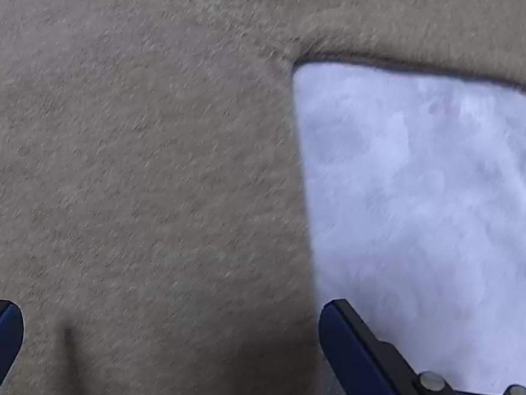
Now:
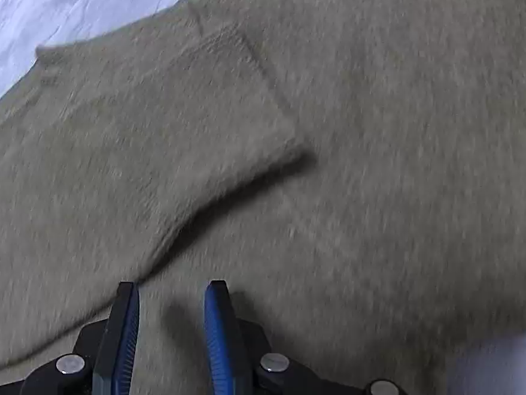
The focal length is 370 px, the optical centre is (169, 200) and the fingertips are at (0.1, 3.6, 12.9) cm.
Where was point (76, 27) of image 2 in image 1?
out of view
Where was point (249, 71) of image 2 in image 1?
out of view
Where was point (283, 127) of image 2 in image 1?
out of view
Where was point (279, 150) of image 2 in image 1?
out of view
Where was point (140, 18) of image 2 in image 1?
out of view
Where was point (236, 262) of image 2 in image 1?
[132, 9]
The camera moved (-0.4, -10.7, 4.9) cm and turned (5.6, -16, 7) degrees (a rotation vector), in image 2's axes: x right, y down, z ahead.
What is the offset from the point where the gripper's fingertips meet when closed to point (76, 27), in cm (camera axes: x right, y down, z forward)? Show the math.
Same point in image 1: out of view, so can't triangulate
Depth by eye ≈ 22.7 cm
Right of the camera ≈ -6.4 cm
Down from the camera ≈ -11.7 cm
Offset = (right, down, depth) - fingertips = (-6.4, -11.7, 22.7) - (0.1, 3.6, 12.9) = (-6.5, -15.3, 9.8) cm
Would closing now pinch that exact spot? no
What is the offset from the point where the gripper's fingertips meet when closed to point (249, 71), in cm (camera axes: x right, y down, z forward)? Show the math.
Same point in image 1: out of view, so can't triangulate
Depth by eye ≈ 15.2 cm
Right of the camera ≈ 3.5 cm
Down from the camera ≈ -5.6 cm
Offset = (right, down, depth) - fingertips = (3.5, -5.6, 15.2) - (0.1, 3.6, 12.9) = (3.4, -9.2, 2.3) cm
Would closing now pinch that exact spot? no
